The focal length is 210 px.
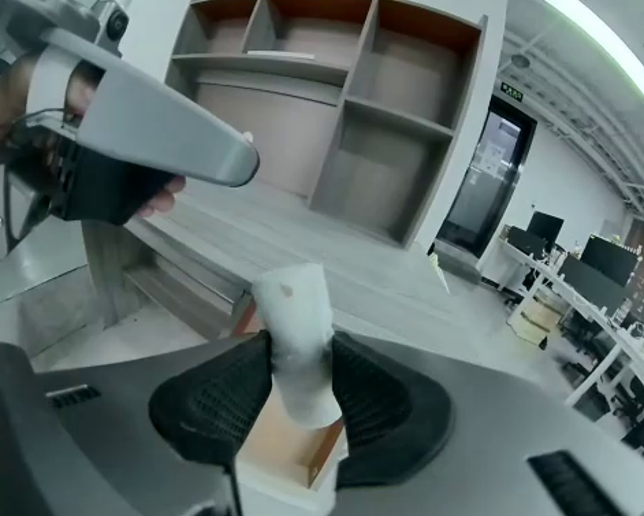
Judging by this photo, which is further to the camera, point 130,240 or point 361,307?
point 130,240

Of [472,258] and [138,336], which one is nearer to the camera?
[138,336]

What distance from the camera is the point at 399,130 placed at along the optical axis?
464mm

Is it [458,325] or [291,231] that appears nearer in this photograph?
[458,325]

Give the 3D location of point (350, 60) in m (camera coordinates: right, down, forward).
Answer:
(0.092, -0.533, 0.418)

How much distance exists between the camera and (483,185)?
104.32 inches

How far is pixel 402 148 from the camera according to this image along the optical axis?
1.605ft

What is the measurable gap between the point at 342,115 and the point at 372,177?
190mm

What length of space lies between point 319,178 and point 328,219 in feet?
0.334

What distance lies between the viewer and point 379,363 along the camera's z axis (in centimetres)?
7.9

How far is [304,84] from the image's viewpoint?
462mm

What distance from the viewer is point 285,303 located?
9.8 cm

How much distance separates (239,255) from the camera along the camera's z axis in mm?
231

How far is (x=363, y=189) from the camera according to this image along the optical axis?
56.0 centimetres

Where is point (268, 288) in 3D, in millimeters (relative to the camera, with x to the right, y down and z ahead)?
(-26, 15, 99)

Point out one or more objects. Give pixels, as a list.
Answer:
- open desk drawer (287, 444)

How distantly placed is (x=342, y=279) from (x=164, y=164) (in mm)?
231

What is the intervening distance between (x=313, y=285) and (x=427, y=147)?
552 millimetres
